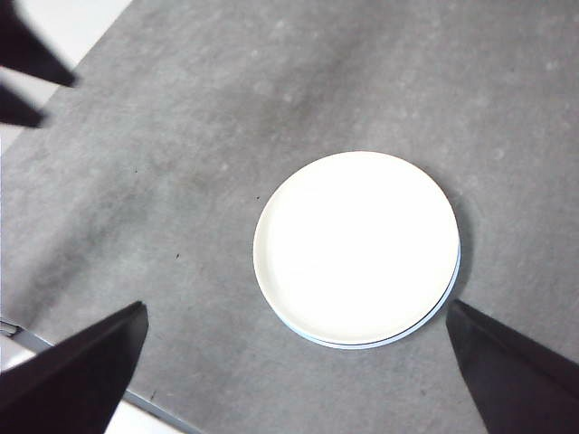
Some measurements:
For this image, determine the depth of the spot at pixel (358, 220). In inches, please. 18 in
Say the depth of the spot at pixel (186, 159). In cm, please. 58 cm
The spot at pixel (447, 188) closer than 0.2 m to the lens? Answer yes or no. no
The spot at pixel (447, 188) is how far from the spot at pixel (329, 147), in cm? 15 cm
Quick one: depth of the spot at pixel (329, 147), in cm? 51 cm
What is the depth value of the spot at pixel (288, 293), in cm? 42 cm
